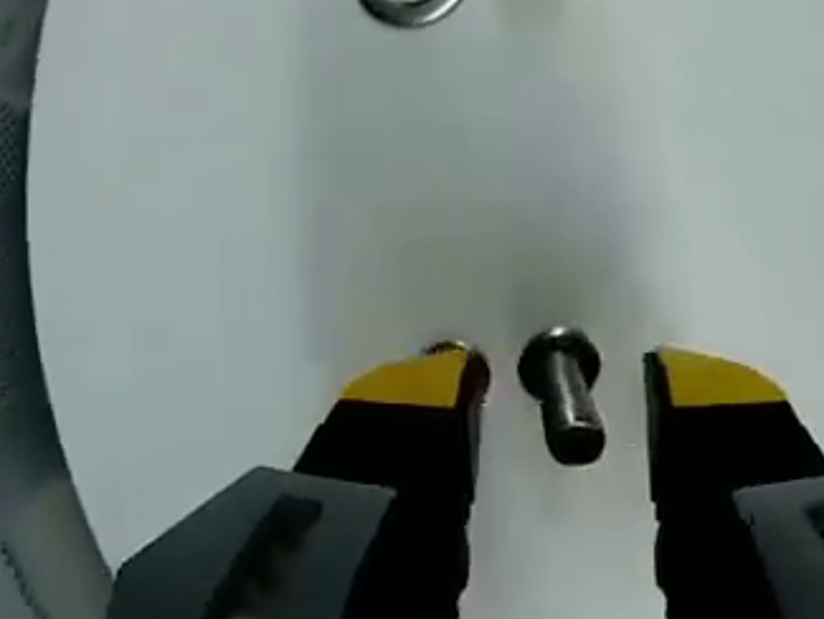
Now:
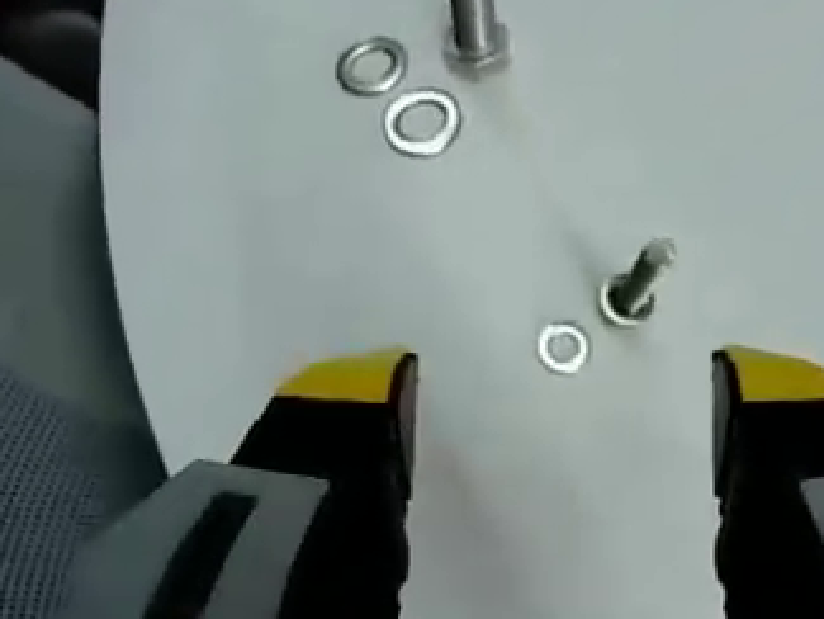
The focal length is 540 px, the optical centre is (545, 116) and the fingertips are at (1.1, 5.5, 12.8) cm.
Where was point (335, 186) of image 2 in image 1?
[275, 28]
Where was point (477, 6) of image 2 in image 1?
out of view
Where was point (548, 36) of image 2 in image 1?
out of view
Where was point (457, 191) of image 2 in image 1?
[427, 80]
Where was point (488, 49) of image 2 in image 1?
out of view
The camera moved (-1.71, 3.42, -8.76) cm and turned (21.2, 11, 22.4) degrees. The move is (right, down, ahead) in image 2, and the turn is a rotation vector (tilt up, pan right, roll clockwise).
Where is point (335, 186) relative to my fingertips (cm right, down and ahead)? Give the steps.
Match in image 1: (275, 28)
Lens distortion: noticeable, but triangulation still works here
Without the rotation = (275, 28) rotated by (-21.2, -11, -22.4) degrees = (140, 382)
Parallax in y = 382 - 186 = 196 px
Pixels from centre = 382 - 116 = 266 px
Depth = (focal length · move down - pixels from centre · move ahead) / parallax = (540 · 3.42 - 266 · (-8.76)) / 196 = (1846.8 - (-2330.16)) / 196 = 4176.96 / 196 = 21.3 cm
Right of the camera ≈ -8.8 cm
Down from the camera ≈ 2.9 cm
Offset = (right, down, depth) - fingertips = (-8.8, 2.9, 21.3) - (1.1, 5.5, 12.8) = (-9.9, -2.6, 8.5) cm
Between the fingers? no
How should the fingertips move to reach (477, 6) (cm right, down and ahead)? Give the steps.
Match in image 1: out of view, so can't triangulate
Depth ≈ 22.4 cm
Right of the camera ≈ -2.9 cm
Down from the camera ≈ -4.7 cm
Offset = (right, down, depth) - fingertips = (-2.9, -4.7, 22.4) - (1.1, 5.5, 12.8) = (-4.0, -10.2, 9.6) cm
Between the fingers? no
